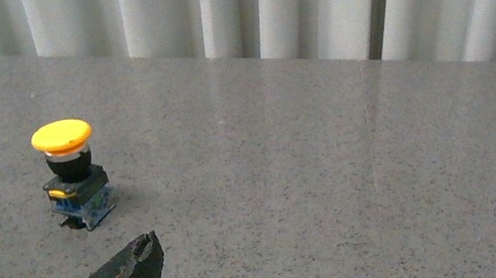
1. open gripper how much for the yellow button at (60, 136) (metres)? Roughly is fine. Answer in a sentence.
A gripper closing on the yellow button at (60, 136) needs an opening of about 0.04 metres.
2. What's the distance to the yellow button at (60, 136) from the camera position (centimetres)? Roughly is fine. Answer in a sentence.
The z-distance from the camera to the yellow button at (60, 136) is 31 centimetres.
